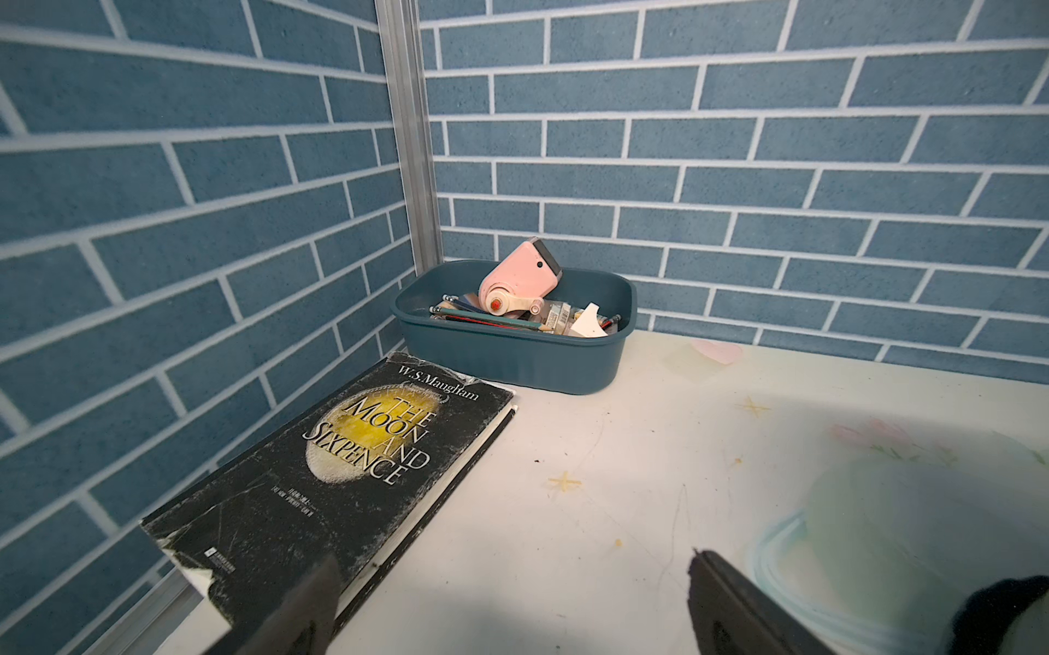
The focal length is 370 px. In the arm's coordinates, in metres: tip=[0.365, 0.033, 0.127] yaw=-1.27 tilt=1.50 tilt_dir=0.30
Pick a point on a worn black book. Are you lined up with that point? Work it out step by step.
Worn black book: pixel (318, 481)
Where the gripper would land if lowered straight down: below the image
Error right in the image ~ -0.132 m
Error up in the image ~ 0.114 m
Image right, in the arm's axes = (cos(yaw), sin(yaw)) = (cos(-1.27), sin(-1.27)) = (0.296, -0.955)
Image up, in the arm's axes = (-sin(yaw), cos(yaw)) = (0.955, 0.296)
Move = error right * image right + error up * image up = -0.132 * (0.296, -0.955) + 0.114 * (0.955, 0.296) = (0.070, 0.160) m
New position = tip + move = (0.365, 0.033) + (0.070, 0.160) = (0.435, 0.193) m
Distance to move = sqrt(0.070**2 + 0.160**2) = 0.175 m
Lined up (within 0.02 m)? 0.175 >= 0.02, so no
